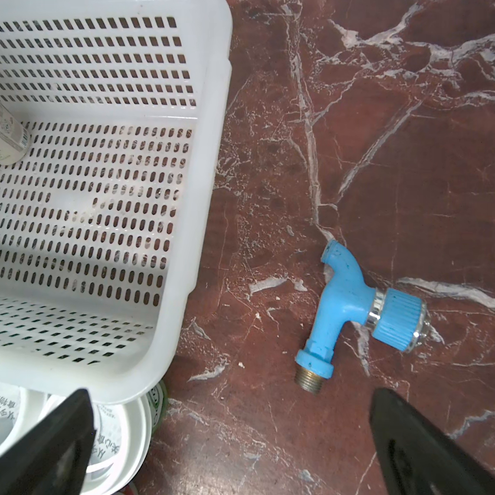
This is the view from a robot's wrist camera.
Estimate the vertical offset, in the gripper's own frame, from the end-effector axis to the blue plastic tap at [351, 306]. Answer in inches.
2.1 in down
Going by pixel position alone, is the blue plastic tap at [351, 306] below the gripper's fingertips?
no
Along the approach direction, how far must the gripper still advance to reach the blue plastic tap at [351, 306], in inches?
4.4 in
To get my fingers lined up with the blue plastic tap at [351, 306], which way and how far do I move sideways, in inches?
3.5 in to the right
